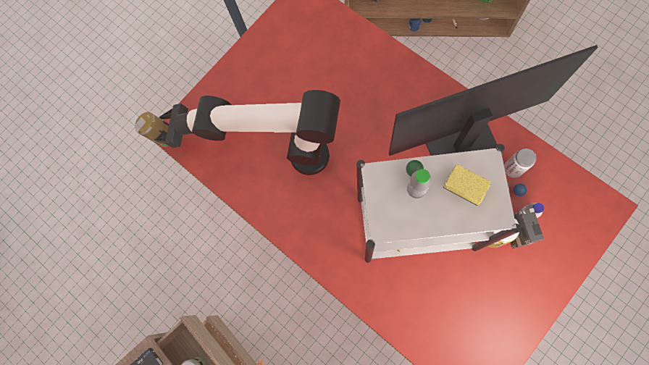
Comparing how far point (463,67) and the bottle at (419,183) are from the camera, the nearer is the bottle at (419,183).
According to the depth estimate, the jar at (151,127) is 1.6 m from the camera.
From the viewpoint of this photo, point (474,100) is 1.2 m away.
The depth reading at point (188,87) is 2.6 m.
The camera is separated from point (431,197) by 1.2 m.
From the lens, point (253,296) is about 2.3 m away.
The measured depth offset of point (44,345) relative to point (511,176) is 0.7 m.
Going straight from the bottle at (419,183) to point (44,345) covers 2.1 m.
